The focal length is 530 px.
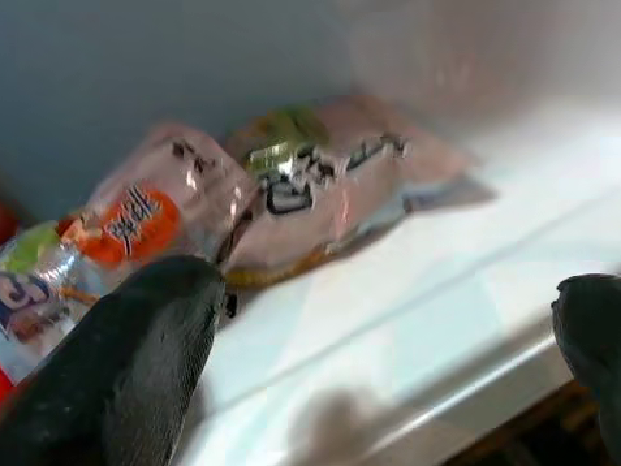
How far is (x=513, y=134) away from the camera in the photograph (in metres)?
0.267

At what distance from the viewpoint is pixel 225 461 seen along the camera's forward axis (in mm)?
155

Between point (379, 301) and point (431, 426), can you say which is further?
point (379, 301)

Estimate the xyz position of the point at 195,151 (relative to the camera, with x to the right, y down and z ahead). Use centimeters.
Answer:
(-4.3, -3.1, 20.3)

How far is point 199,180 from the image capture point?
0.642 feet

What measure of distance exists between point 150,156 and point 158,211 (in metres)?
0.025

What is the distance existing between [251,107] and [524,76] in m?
0.147

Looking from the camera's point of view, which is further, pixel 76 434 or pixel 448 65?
pixel 448 65

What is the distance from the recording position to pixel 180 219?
0.185 meters

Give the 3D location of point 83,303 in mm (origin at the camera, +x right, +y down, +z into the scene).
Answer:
(-69, 22, 165)

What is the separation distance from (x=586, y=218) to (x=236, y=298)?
144mm

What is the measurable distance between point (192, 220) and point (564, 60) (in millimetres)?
179

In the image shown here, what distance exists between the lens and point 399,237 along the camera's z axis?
8.70 inches

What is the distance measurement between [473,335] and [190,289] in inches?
4.34

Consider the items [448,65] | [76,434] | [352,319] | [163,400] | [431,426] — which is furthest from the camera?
[448,65]

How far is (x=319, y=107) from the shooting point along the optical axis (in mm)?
303

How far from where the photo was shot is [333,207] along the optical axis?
20.7 cm

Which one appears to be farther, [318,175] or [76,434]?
[318,175]

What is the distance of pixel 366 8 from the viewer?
0.300 m

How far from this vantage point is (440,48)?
30.3cm

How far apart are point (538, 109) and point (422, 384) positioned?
167 millimetres

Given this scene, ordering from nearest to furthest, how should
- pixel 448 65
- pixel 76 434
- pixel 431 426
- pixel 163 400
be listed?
pixel 76 434, pixel 163 400, pixel 431 426, pixel 448 65

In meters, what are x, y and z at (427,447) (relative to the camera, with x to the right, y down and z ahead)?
(0.034, 0.063, 0.152)
